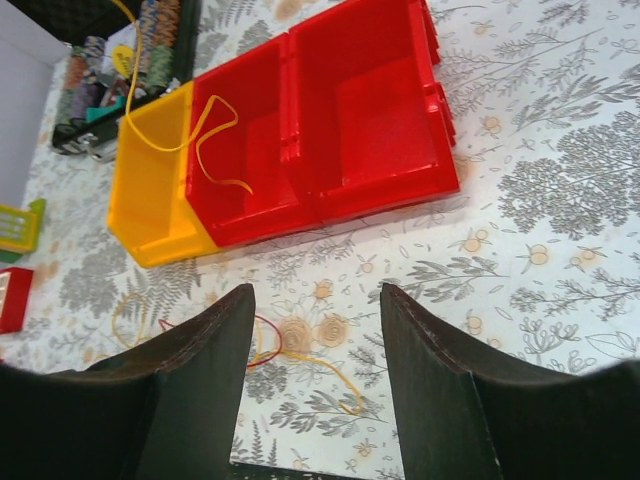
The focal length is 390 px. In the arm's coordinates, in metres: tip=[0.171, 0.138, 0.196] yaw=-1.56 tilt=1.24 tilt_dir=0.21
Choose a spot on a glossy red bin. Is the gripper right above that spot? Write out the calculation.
Glossy red bin: pixel (372, 132)
Spot straight below the gripper: (439, 333)
Error right in the image: about -0.045 m
Error up in the image: about 0.190 m
Image right, in the arm's axes = (cos(yaw), sin(yaw)) = (cos(-1.56), sin(-1.56)) = (0.011, -1.000)
Image up, in the arm's axes = (-sin(yaw), cos(yaw)) = (1.000, 0.011)
Move = error right * image right + error up * image up = -0.045 * (0.011, -1.000) + 0.190 * (1.000, 0.011) = (0.190, 0.047) m
Goal = tip + move = (0.171, 0.138) + (0.190, 0.047) = (0.361, 0.185) m
Length of the move = sqrt(0.190^2 + 0.047^2) = 0.196 m
Lined up (within 0.02 m)? 0.196 >= 0.02, so no
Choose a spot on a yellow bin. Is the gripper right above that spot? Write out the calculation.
Yellow bin: pixel (152, 219)
Spot straight below the gripper: (439, 333)
Error right in the image: about -0.323 m
Error up in the image: about 0.147 m
Image right, in the arm's axes = (cos(yaw), sin(yaw)) = (cos(-1.56), sin(-1.56)) = (0.011, -1.000)
Image up, in the arm's axes = (-sin(yaw), cos(yaw)) = (1.000, 0.011)
Move = error right * image right + error up * image up = -0.323 * (0.011, -1.000) + 0.147 * (1.000, 0.011) = (0.143, 0.325) m
Goal = tip + move = (0.171, 0.138) + (0.143, 0.325) = (0.314, 0.463) m
Length of the move = sqrt(0.143^2 + 0.325^2) = 0.355 m
Lined up (within 0.02 m)? 0.355 >= 0.02, so no
